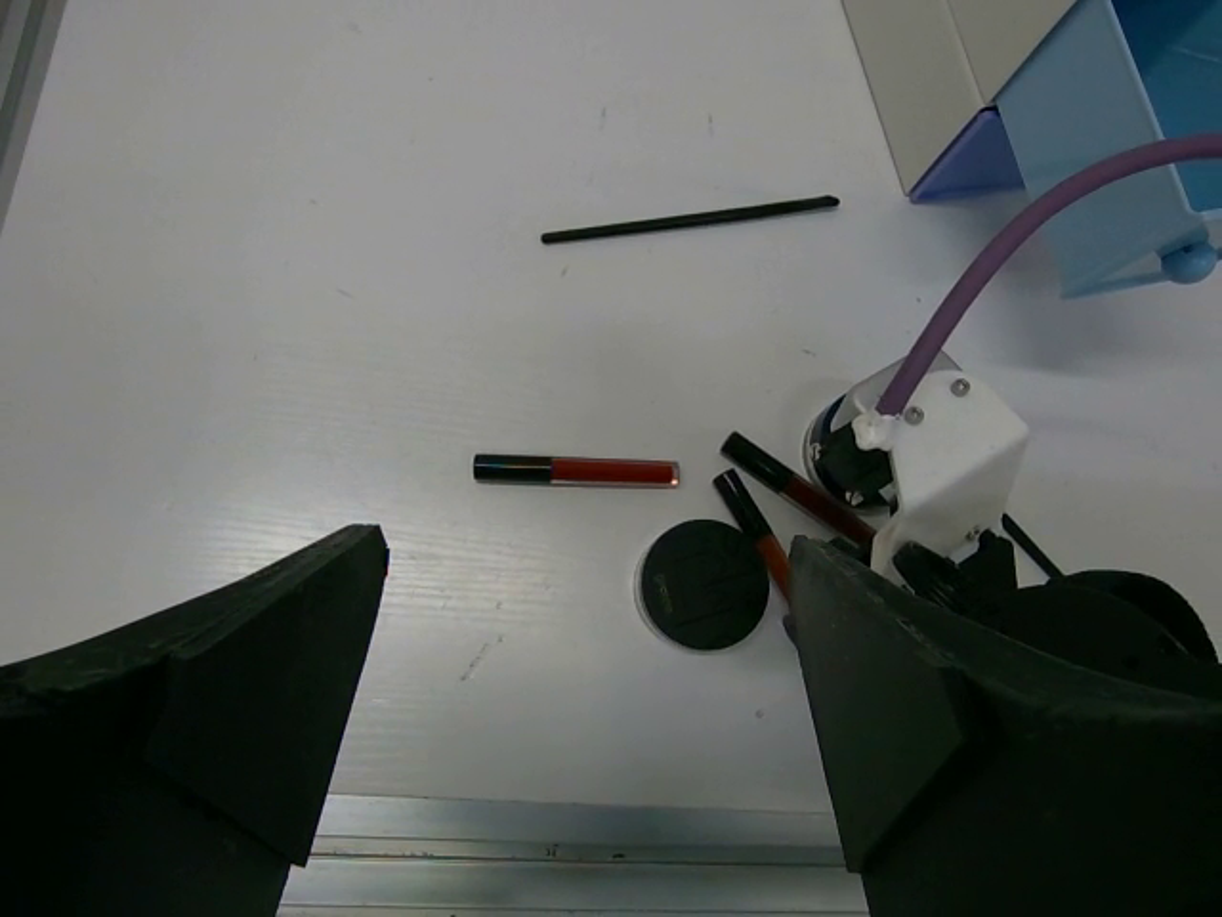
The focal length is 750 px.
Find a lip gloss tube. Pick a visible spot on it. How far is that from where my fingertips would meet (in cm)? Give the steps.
Where the fingertips would meet: pixel (580, 549), depth ≈ 14.9 cm
Lip gloss tube: pixel (493, 469), depth ≈ 37.5 cm
Forward = object depth - fingertip depth = 37.5 - 14.9 = 22.6 cm
Right of the fingertips ≈ -5.3 cm
Down from the fingertips ≈ -1.5 cm
Distance = √(forward² + right² + down²) = √(22.6² + (-5.3)² + (-1.5)²) = 23.3 cm
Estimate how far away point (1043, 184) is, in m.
0.35
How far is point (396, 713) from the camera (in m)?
0.35
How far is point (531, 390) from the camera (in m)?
0.40
